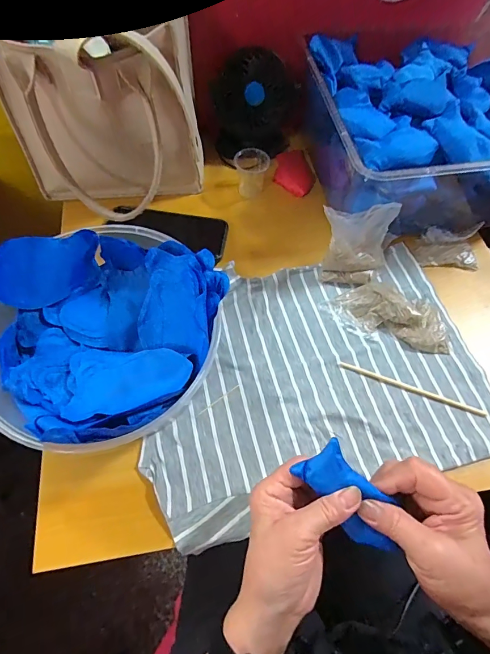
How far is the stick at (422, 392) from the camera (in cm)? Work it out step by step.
Endpoints: (338, 364), (487, 416)
True span ≈ 17.9 cm
Apparent span = √((487 - 338)² + (416 - 364)²) = 158 px
Focal length ≈ 370 px
Depth = focal length · true span / apparent span = 370 · 17.9 / 158 = 41.9 cm
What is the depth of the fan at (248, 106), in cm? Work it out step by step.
Endpoints: (233, 52), (233, 166)
True span ≈ 16.9 cm
Apparent span = 166 - 52 = 114 px
Depth = focal length · true span / apparent span = 370 · 16.9 / 114 = 54.9 cm
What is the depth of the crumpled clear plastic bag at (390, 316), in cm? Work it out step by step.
Endpoints: (329, 302), (449, 346)
True span ≈ 15.6 cm
Apparent span = √((449 - 329)² + (346 - 302)²) = 128 px
Depth = focal length · true span / apparent span = 370 · 15.6 / 128 = 45.1 cm
